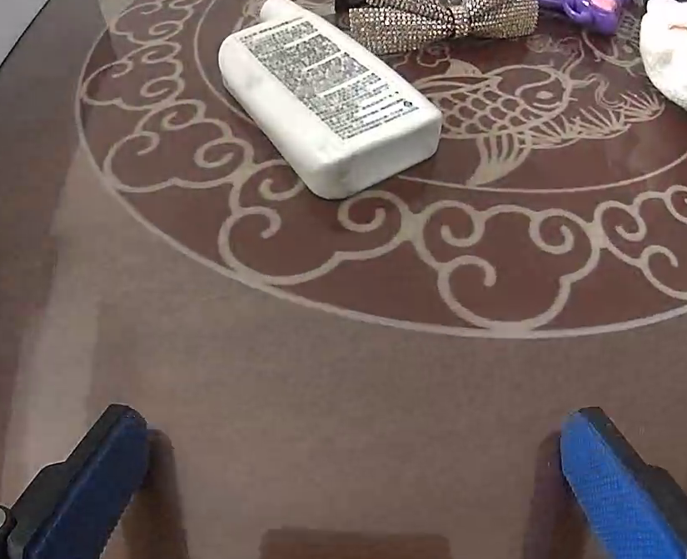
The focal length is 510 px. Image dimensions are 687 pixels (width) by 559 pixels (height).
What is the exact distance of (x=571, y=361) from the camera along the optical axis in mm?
124

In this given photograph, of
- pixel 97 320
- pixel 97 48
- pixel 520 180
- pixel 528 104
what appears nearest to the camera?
pixel 97 320

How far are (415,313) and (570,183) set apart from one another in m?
0.074

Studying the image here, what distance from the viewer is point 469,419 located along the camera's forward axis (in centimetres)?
11.7

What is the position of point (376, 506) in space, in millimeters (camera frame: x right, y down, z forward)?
(7, 51, 107)

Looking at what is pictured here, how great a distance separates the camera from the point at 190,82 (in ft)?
0.627

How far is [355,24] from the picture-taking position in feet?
0.612

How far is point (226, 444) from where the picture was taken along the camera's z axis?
0.115 meters

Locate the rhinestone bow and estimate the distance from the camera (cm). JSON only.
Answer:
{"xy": [442, 10], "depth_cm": 18.2}

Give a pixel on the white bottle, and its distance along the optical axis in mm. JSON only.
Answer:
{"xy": [330, 95], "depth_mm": 157}

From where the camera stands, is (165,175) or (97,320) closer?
(97,320)

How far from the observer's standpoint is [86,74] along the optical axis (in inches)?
7.91

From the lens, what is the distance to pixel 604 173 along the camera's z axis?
160 mm

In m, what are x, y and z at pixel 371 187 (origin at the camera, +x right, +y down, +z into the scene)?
(0.009, -0.028, 0.157)

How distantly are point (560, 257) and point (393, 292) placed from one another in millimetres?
52

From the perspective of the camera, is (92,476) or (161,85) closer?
(92,476)

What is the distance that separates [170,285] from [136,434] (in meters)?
0.046

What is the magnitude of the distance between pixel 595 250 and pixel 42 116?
220 mm

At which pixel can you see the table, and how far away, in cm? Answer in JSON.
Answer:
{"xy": [361, 372], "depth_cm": 12.5}

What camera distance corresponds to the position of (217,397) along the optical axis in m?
0.122
